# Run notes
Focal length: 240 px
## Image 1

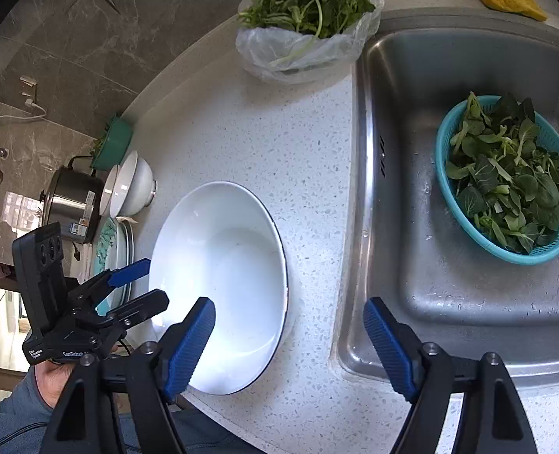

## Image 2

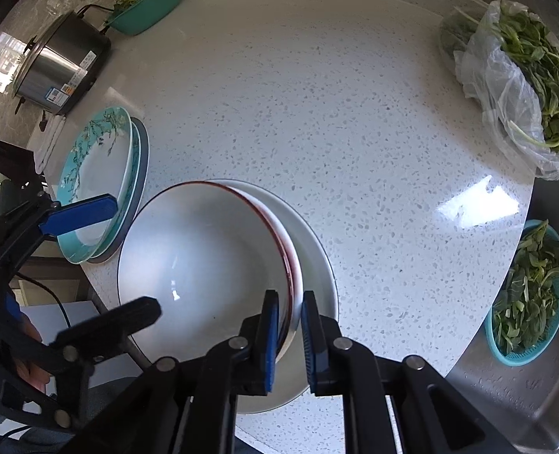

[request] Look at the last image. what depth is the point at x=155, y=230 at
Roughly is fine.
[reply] About 15 centimetres.
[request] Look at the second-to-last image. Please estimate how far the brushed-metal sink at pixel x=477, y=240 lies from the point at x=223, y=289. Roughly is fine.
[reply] About 29 centimetres.
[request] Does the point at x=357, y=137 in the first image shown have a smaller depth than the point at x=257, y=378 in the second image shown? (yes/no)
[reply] No.
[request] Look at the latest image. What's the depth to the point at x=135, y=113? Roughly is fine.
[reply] About 27 centimetres.
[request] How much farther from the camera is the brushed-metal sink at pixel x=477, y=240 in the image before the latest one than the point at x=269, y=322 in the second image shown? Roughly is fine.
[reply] 12 centimetres.
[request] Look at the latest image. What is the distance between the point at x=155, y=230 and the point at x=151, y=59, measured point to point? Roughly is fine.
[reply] About 35 centimetres.
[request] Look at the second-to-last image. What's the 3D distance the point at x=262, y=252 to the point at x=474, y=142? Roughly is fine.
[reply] About 33 centimetres.
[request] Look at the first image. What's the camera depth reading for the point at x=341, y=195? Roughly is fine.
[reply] About 18 centimetres.
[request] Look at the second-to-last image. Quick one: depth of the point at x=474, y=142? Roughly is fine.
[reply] About 24 centimetres.
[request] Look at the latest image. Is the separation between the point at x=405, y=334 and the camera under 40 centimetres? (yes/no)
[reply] Yes.
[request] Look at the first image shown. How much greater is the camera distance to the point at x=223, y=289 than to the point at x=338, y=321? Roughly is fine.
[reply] About 6 centimetres.
